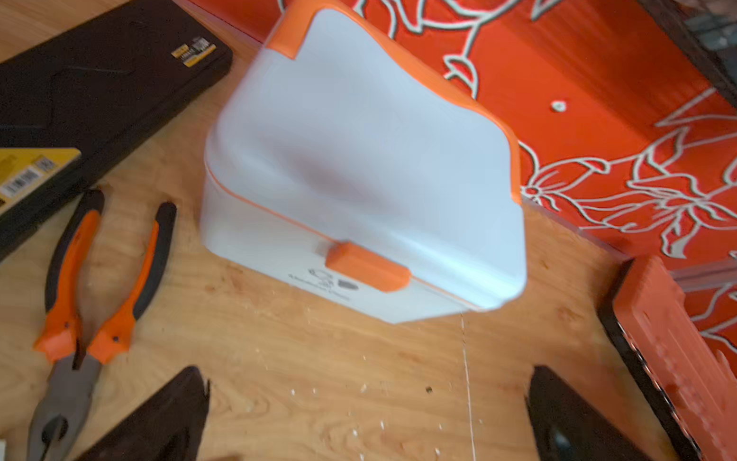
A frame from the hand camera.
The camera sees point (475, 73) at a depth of 0.372 m.
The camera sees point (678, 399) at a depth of 0.465 m.
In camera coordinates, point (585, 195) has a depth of 0.532 m.
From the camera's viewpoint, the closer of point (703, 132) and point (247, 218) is point (247, 218).
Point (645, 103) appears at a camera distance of 0.376 m.
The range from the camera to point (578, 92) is 0.377 m.
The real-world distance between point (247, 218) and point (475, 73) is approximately 0.323 m.
